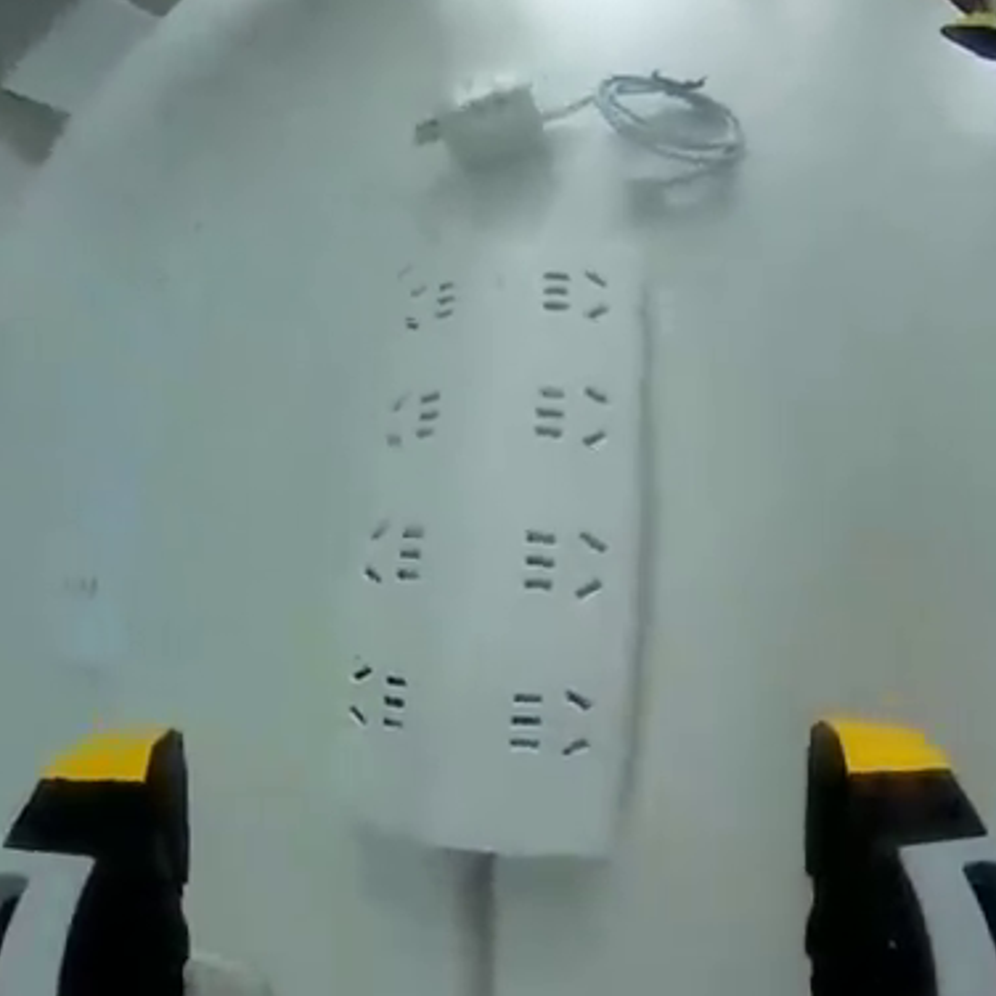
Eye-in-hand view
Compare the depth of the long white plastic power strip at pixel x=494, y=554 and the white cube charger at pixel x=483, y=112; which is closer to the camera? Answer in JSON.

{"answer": "long white plastic power strip"}

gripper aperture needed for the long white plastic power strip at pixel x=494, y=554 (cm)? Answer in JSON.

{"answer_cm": 8.9}

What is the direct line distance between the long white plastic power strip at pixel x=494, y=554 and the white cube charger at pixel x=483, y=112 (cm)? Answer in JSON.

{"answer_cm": 20.4}

